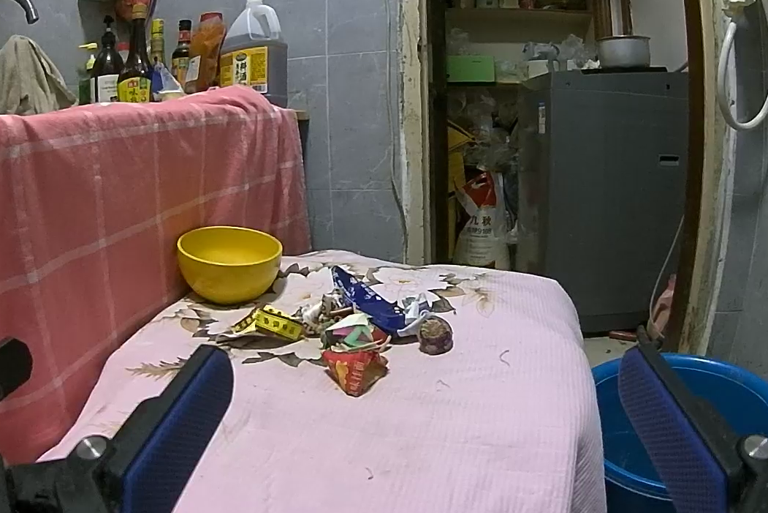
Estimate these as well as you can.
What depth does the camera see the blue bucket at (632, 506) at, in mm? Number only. 305
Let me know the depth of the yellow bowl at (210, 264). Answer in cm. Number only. 47.2
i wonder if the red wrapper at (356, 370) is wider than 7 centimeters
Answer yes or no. No.
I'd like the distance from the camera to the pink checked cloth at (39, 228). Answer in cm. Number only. 28.4
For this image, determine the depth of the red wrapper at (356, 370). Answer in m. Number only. 0.335
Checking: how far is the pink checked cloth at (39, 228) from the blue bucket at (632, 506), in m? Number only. 0.570
